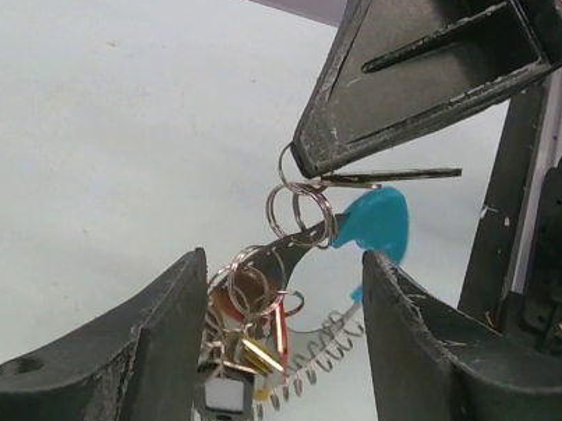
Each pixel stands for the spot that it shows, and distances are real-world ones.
Measured point to point, the point at 193,370 and the point at 419,261 are 0.396 metres apart.
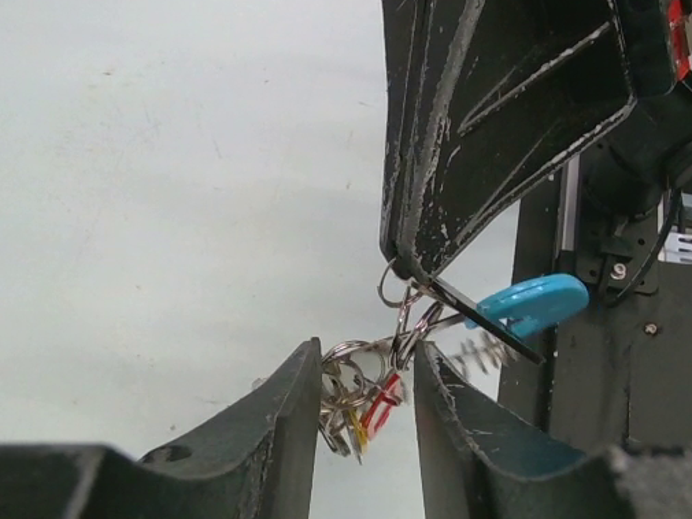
Measured point to point, the point at 110,370 and the point at 151,406 are 0.050 metres apart.
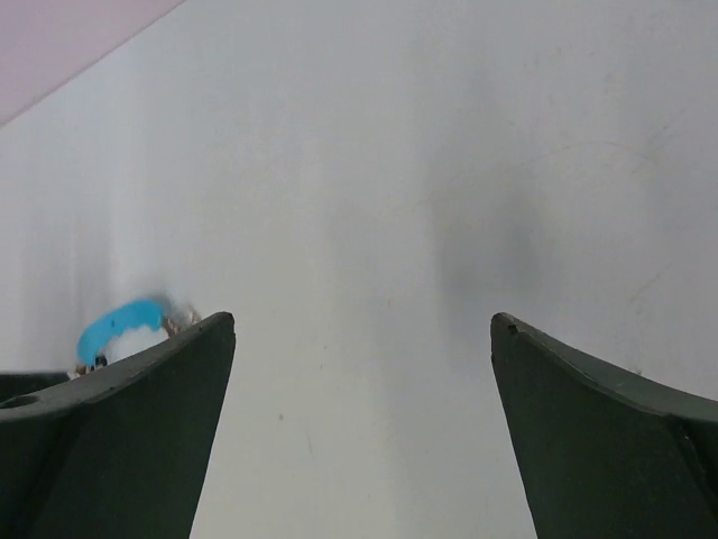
Measured point to point, the point at 697,74 and the point at 307,171 are 0.274 metres apart.
